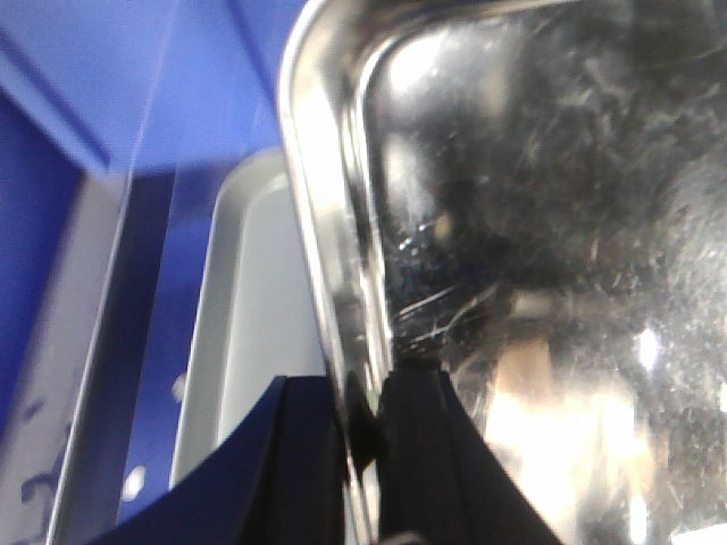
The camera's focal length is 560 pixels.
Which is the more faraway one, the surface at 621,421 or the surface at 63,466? surface at 63,466
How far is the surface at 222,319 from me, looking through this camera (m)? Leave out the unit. 0.292
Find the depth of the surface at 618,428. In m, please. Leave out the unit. 0.134
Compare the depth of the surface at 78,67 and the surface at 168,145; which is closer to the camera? surface at 78,67
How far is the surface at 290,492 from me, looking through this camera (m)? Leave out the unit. 0.076
